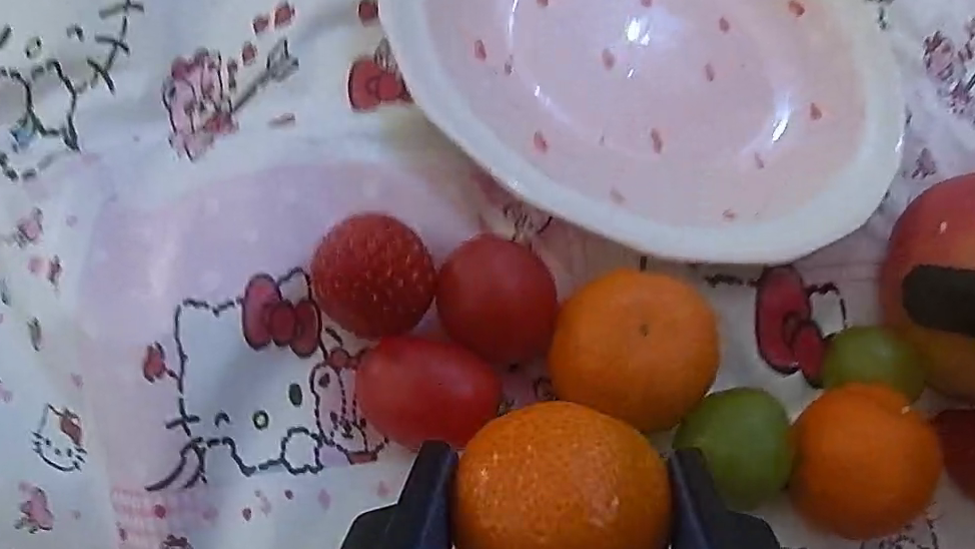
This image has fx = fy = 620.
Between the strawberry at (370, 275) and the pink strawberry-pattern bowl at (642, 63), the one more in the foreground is the strawberry.
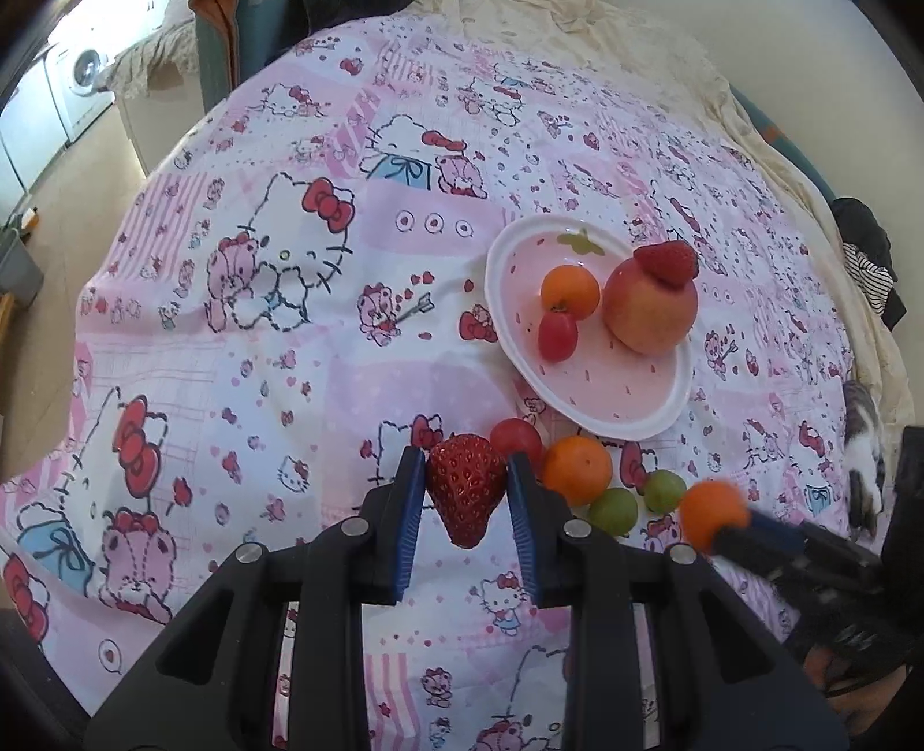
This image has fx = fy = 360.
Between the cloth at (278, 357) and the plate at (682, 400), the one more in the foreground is the cloth.
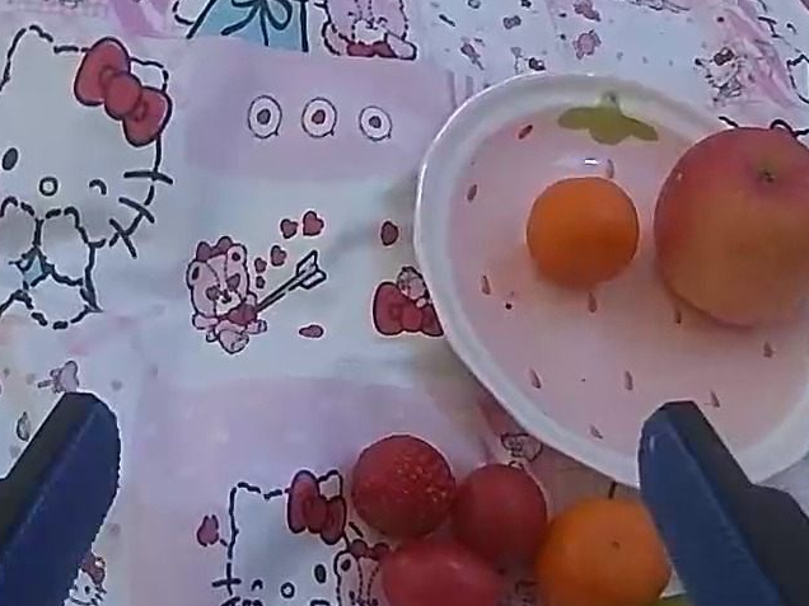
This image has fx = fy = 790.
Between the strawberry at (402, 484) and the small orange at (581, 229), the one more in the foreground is the strawberry.
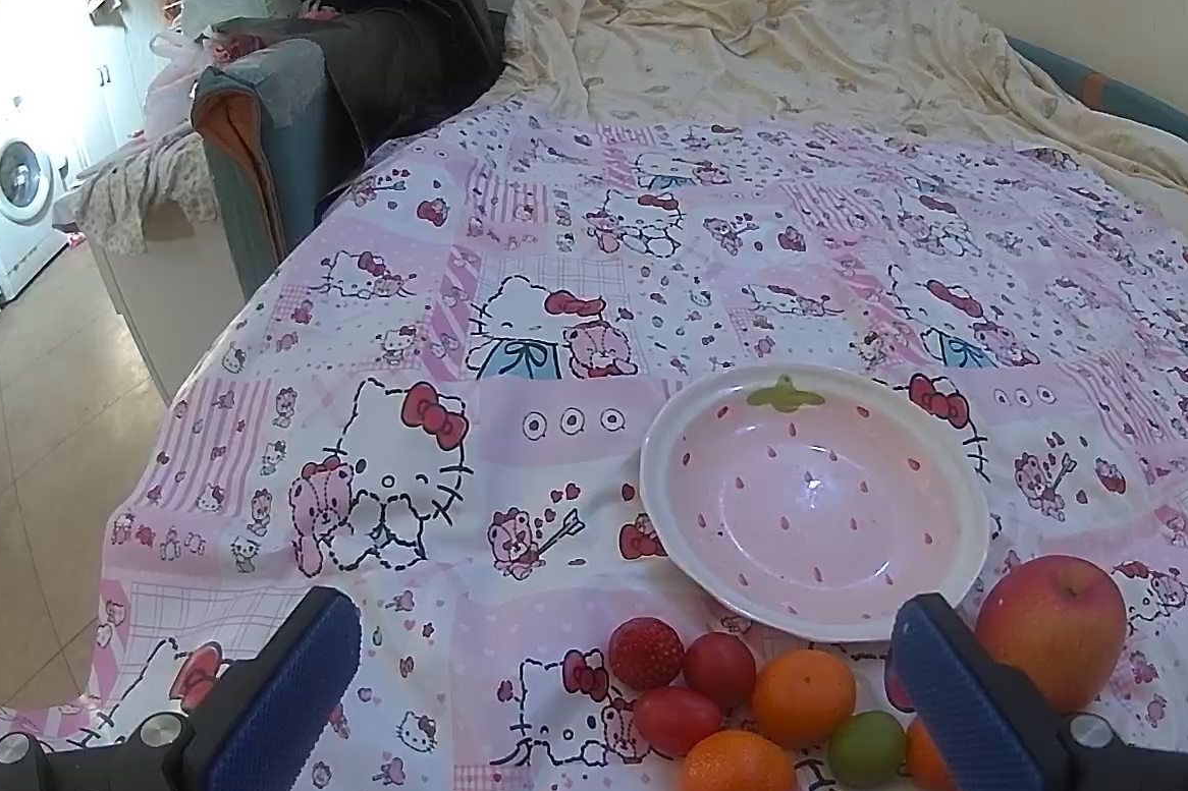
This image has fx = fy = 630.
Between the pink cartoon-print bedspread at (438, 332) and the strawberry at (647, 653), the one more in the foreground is the strawberry.
